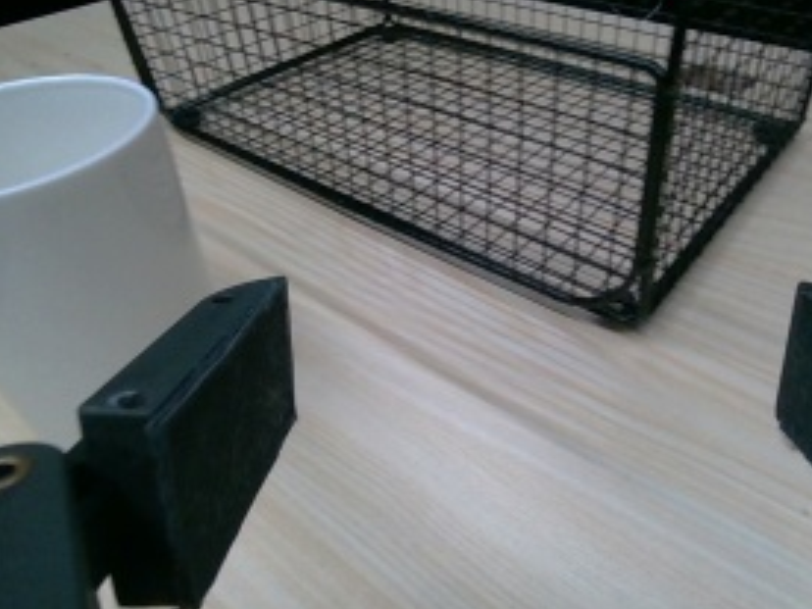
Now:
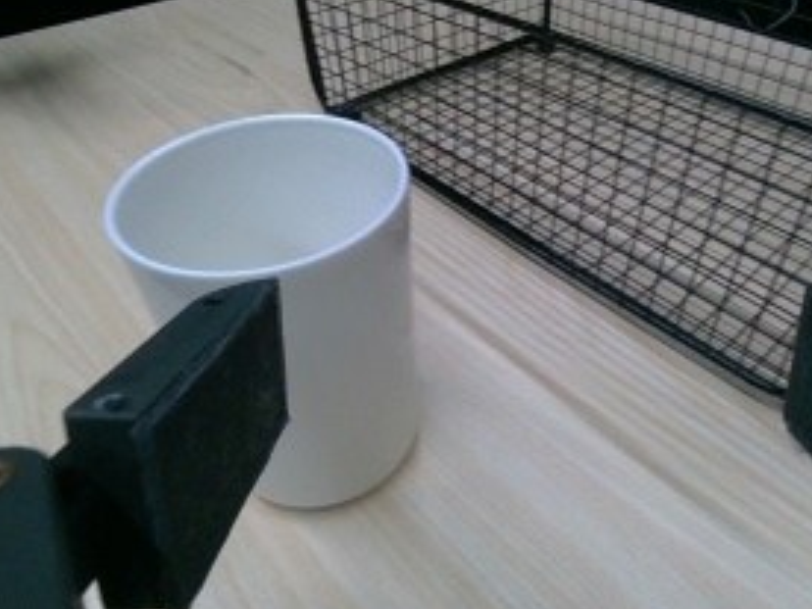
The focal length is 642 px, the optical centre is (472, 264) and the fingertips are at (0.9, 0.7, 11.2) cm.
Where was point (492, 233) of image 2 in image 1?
[324, 204]
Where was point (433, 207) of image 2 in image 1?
[266, 186]
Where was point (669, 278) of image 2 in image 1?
[488, 220]
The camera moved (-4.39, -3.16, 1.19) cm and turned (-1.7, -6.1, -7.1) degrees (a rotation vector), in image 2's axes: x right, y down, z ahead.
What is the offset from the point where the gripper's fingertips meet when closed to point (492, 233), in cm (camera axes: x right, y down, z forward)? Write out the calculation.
Match in image 1: (324, 204)
Lens distortion: small
Corrected for the turn = (324, 204) rotated by (1.7, 6.1, 7.1) degrees = (403, 173)
Disparity in x = 403 - 492 = -89 px
Pixels from centre = 403 - 472 = -69 px
Depth = (focal length * move right - pixels from centre * move ahead) / disparity = (642 * (-4.39) - (-69) * 1.19) / (-89) = (-2818.38 - (-82.11)) / (-89) = -2736.27 / (-89) = 30.7 cm
Right of the camera = (x - centre x) * depth / focal length = (492 - 472) * 30.7 / 642 = 1.0 cm
Down from the camera = (y - centre y) * depth / focal length = (233 - 264) * 30.7 / 642 = -1.5 cm
From the fingertips = (right, down, depth) - fingertips = (1.0, -1.5, 30.7) - (0.9, 0.7, 11.2) = (0.1, -2.2, 19.5) cm
Is that point where the fingertips would close? no
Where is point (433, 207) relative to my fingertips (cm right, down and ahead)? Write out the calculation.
Match in image 1: (266, 186)
Lens distortion: small
Corrected for the turn = (266, 186) rotated by (1.7, 6.1, 7.1) degrees = (350, 149)
Disparity in x = 350 - 433 = -83 px
Pixels from centre = 350 - 472 = -122 px
Depth = (focal length * move right - pixels from centre * move ahead) / disparity = (642 * (-4.39) - (-122) * 1.19) / (-83) = (-2818.38 - (-145.18)) / (-83) = -2673.2 / (-83) = 32.2 cm
Right of the camera = (x - centre x) * depth / focal length = (433 - 472) * 32.2 / 642 = -2.0 cm
Down from the camera = (y - centre y) * depth / focal length = (207 - 264) * 32.2 / 642 = -2.9 cm
From the fingertips = (right, down, depth) - fingertips = (-2.0, -2.9, 32.2) - (0.9, 0.7, 11.2) = (-2.9, -3.6, 21.0) cm
Is that point where the fingertips would close? no
